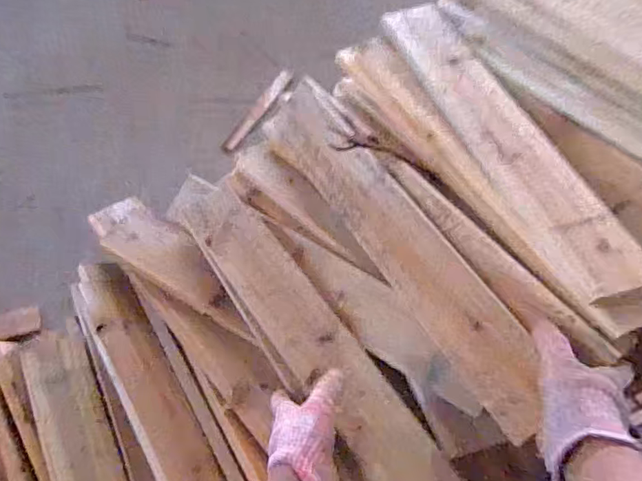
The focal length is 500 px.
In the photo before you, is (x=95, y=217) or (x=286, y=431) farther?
(x=95, y=217)

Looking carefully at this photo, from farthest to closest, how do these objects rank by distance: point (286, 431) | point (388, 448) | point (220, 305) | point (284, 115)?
point (284, 115)
point (220, 305)
point (388, 448)
point (286, 431)

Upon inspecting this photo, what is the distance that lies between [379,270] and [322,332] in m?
0.104

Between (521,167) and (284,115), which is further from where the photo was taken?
(284,115)

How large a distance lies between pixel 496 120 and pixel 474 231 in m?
0.166

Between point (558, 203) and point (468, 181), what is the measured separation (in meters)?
0.103

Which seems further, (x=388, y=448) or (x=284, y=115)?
(x=284, y=115)

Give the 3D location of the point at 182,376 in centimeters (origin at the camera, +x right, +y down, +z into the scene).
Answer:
(-18.5, 18.1, 63.6)

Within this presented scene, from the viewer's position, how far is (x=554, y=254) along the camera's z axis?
0.567 meters

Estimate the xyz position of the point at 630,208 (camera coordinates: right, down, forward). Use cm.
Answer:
(36.2, -3.7, 65.2)

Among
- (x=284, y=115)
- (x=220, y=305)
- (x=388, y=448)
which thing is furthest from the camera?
(x=284, y=115)

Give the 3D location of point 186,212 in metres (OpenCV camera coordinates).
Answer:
(-0.197, -0.041, 0.702)

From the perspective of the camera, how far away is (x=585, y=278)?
554 millimetres

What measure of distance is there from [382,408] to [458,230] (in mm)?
228

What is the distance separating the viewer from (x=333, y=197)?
68.1cm

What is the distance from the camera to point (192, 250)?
2.224 ft

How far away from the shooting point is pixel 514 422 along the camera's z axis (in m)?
0.547

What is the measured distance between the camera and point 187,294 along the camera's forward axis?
2.183 feet

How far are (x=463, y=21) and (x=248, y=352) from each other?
571mm

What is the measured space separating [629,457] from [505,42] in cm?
55.4

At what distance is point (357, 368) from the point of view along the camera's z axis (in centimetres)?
61.1

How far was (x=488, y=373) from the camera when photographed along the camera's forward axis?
566mm

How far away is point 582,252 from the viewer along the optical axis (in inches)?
22.35
